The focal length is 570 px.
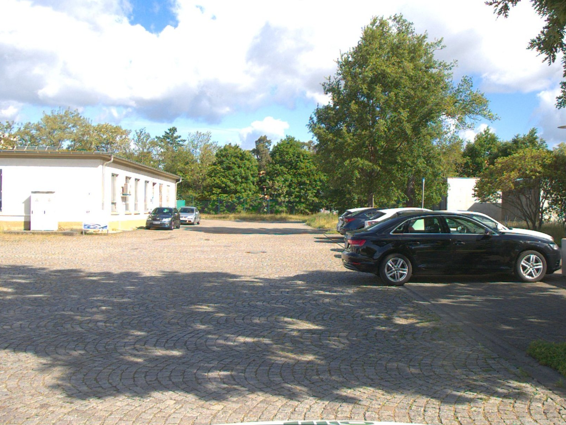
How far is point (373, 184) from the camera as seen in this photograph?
1300 inches

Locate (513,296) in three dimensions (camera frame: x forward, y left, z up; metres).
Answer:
(10.03, -4.09, -1.42)

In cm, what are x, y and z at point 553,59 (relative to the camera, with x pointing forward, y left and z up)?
(717, -344, 185)

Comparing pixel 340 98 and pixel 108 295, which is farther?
pixel 340 98

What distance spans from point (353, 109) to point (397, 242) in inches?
762

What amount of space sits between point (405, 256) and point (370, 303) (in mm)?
2294

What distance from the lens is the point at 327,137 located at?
3107 centimetres

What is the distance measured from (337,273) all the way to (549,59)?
8021mm

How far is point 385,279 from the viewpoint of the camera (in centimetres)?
1171

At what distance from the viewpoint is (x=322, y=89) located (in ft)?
108

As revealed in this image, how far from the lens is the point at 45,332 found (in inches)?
313

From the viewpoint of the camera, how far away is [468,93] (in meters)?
51.0

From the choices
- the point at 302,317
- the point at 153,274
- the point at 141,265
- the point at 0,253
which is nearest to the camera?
the point at 302,317

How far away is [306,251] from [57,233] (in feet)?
54.0

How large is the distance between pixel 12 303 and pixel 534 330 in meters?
8.93

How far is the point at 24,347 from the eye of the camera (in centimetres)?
691

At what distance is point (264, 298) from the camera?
35.4 feet

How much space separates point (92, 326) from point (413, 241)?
255 inches

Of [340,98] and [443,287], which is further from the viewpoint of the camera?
[340,98]

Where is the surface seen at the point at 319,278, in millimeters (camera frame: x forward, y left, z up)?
(13368, -869, -1475)

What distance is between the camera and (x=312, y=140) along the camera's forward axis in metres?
32.2

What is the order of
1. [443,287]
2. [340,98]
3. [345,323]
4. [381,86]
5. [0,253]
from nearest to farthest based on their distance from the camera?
[345,323] < [443,287] < [0,253] < [381,86] < [340,98]

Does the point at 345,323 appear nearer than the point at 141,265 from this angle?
Yes
